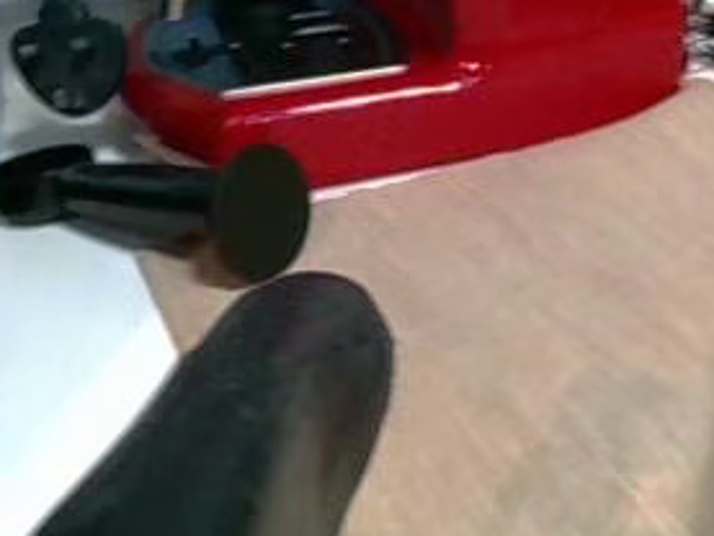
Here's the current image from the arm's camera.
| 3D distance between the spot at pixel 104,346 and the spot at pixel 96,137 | 17.1 cm |
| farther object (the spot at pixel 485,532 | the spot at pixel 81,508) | The spot at pixel 485,532 |
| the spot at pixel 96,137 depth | 50.0 cm |
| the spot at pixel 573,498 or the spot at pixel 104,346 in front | The spot at pixel 573,498 |
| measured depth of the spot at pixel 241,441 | 7.1 cm |
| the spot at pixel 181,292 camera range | 38.1 cm |
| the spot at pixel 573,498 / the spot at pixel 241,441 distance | 20.6 cm |
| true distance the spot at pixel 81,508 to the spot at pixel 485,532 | 20.1 cm |
